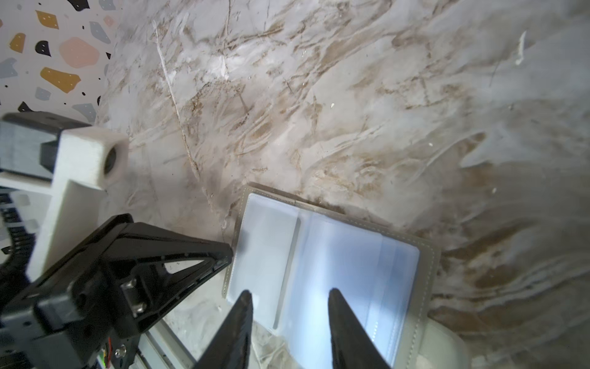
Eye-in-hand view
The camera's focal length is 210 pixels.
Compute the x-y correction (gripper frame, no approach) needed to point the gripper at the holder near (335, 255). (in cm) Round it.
Right by 3 cm, down by 2 cm.

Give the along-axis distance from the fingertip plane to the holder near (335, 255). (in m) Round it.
0.05 m.

